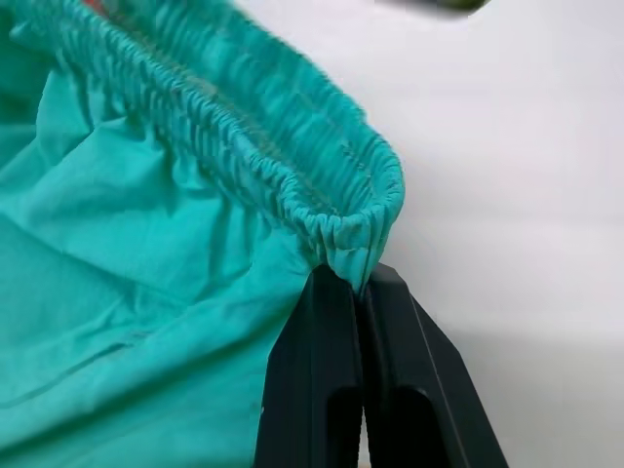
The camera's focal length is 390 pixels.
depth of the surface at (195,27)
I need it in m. 0.13 m.
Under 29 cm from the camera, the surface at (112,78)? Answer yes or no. Yes.
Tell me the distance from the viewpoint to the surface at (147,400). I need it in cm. 11 cm.
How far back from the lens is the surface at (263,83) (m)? 0.12 m.
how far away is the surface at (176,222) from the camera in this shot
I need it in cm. 12 cm.
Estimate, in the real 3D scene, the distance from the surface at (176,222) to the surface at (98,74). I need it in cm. 6 cm.
